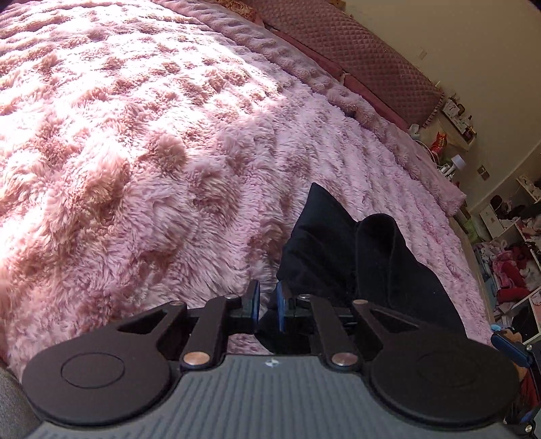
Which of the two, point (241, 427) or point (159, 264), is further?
point (159, 264)

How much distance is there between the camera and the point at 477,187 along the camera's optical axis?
77.42 inches

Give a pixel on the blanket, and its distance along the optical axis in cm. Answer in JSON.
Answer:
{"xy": [134, 151], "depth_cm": 20.3}

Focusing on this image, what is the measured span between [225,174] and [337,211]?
130mm

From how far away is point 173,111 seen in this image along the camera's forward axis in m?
0.272

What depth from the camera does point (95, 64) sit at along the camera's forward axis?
0.802 feet

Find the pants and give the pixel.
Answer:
(358, 257)

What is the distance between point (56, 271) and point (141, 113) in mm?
197

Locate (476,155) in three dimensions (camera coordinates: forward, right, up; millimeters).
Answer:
(1800, 2049, 681)

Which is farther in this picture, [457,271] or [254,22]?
[254,22]

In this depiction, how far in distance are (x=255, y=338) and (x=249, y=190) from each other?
0.152m

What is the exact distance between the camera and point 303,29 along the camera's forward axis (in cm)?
154.4

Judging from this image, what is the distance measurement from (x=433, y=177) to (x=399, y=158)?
29.0 cm

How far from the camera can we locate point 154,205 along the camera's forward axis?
0.180m

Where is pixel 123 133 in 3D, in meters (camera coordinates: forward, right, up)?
(0.208, -0.146, 0.090)

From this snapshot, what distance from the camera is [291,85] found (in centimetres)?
64.5

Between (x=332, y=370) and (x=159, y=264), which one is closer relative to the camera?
(x=332, y=370)

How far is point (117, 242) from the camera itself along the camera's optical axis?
0.493ft

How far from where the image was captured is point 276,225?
9.40 inches
